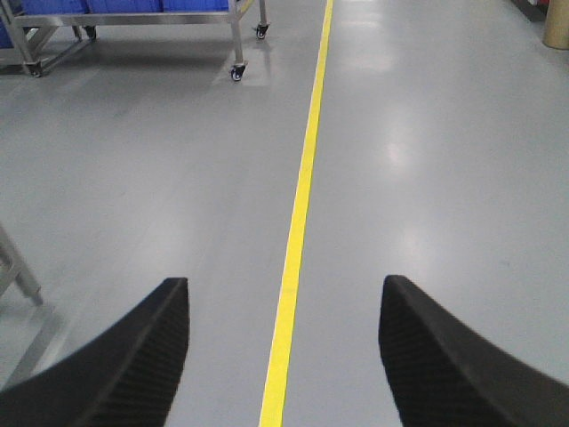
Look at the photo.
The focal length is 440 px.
### Tell me how far into the scene the spot at column 92, row 222 sits, measured from the camera.
(a) 0.27 m (b) 0.50 m (c) 1.75 m (d) 0.94 m
(c) 1.75 m

### How far does the spot at column 224, row 180 lie from the point of view of this shot?
(a) 4.08 m (b) 0.89 m (c) 1.91 m (d) 8.71 m
(c) 1.91 m

### distance from camera to the spot at column 211, row 137?
(a) 1.54 m (b) 2.20 m
(b) 2.20 m

### please estimate depth for the spot at column 319, row 310
(a) 0.80 m (b) 1.35 m
(b) 1.35 m

### what depth is the spot at column 516, row 61 at
(a) 5.38 m (b) 3.78 m (c) 2.66 m
(c) 2.66 m

### How far does the camera sit from the spot at column 206, row 133?
(a) 1.25 m (b) 0.70 m (c) 0.39 m (d) 2.24 m
(d) 2.24 m

